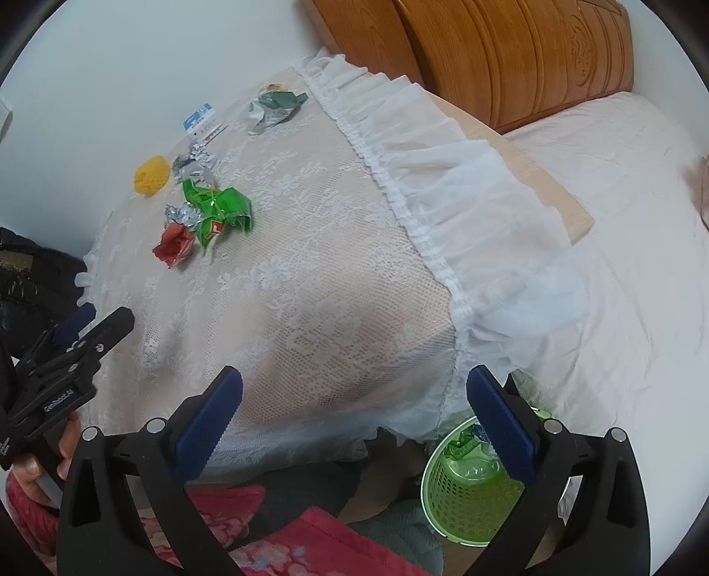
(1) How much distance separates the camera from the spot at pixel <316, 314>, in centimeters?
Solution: roughly 18.3 cm
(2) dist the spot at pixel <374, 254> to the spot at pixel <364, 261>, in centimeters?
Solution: roughly 0.8 cm
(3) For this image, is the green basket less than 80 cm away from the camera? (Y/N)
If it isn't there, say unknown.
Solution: Y
